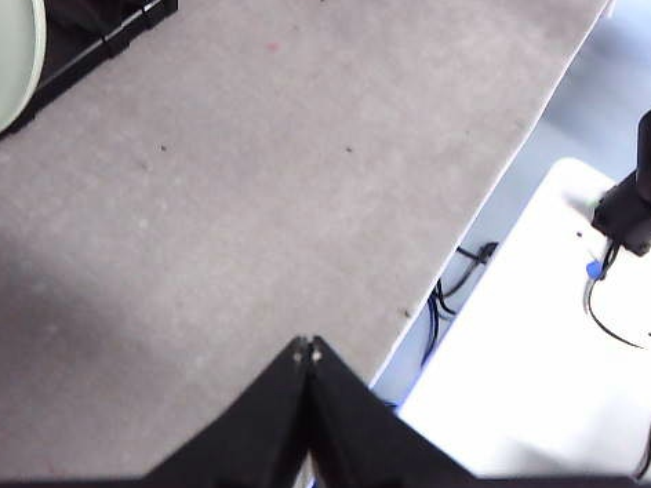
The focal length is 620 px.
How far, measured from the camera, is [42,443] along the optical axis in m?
0.409

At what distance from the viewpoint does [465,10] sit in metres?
0.679

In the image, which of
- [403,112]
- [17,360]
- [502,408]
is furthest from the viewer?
[403,112]

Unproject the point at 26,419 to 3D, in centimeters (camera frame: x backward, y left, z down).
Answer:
(-41.3, 19.8, 11.6)

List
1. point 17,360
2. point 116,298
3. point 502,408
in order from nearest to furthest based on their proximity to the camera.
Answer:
1. point 17,360
2. point 116,298
3. point 502,408

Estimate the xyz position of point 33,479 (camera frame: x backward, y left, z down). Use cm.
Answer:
(-39.8, 18.5, 15.0)

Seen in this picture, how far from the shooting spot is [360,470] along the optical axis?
0.265ft

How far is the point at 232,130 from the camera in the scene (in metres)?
0.548

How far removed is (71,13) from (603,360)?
54.5 centimetres

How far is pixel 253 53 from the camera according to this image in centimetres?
59.2

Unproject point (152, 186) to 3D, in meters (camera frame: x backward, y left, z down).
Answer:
(-0.506, 0.141, -0.047)

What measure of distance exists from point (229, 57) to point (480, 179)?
0.261 meters

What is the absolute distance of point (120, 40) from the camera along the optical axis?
55.2 centimetres

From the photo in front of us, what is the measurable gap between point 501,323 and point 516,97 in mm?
248

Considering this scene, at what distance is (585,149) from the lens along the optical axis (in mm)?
1605

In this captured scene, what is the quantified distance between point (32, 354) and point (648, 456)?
46.9cm

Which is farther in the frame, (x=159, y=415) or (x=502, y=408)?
(x=502, y=408)

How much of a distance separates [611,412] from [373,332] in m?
0.201

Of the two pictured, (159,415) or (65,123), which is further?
(65,123)

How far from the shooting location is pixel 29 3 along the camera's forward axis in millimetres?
433

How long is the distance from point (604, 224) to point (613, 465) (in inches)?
8.20

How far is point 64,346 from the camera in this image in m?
0.437

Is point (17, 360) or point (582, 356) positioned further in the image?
point (582, 356)
